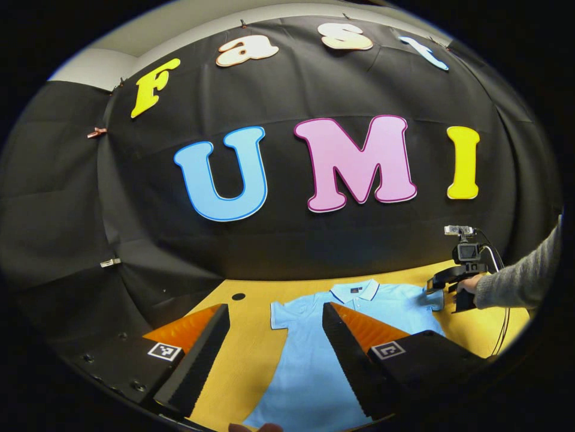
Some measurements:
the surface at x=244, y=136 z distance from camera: 52.8 centimeters
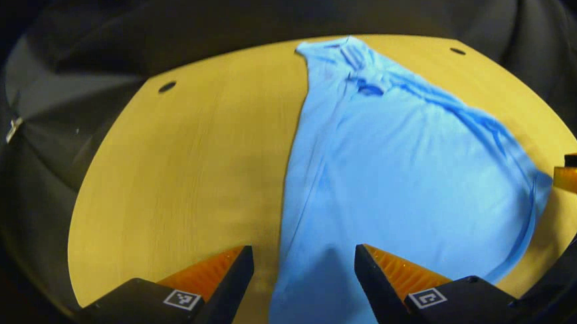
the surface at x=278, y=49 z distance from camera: 46.1 centimeters
